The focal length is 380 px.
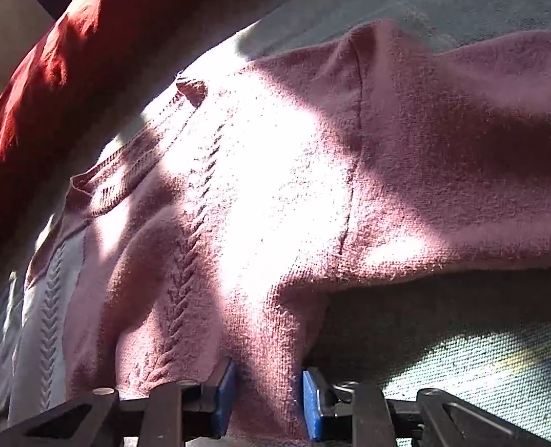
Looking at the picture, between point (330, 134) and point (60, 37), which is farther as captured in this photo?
point (60, 37)

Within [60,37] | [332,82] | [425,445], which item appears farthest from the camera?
[60,37]

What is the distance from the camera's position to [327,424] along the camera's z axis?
8.7 centimetres

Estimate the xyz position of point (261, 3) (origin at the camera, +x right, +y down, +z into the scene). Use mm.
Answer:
(-13, -236, 359)

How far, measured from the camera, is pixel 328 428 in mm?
87

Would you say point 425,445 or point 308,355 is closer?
point 425,445

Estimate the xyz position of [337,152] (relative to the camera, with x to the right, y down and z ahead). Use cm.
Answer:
(3.1, -3.6, 18.8)

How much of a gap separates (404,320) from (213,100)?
0.219 meters

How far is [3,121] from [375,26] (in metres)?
0.743

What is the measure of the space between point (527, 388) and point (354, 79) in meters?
0.180

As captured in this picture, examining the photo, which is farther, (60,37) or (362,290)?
(60,37)

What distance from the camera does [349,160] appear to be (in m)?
0.182

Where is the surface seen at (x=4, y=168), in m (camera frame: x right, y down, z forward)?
(-0.485, -0.119, 0.563)

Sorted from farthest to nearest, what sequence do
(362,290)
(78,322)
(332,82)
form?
1. (78,322)
2. (332,82)
3. (362,290)

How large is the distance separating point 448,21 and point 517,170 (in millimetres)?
130

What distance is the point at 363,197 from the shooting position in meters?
0.166

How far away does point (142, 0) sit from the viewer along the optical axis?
1.406 ft

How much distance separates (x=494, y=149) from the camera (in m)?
0.140

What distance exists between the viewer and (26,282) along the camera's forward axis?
42.6 cm

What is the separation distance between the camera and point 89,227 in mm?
354

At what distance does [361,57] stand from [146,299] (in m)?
0.200

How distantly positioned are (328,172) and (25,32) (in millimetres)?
2520

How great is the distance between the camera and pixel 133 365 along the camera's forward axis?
0.199m
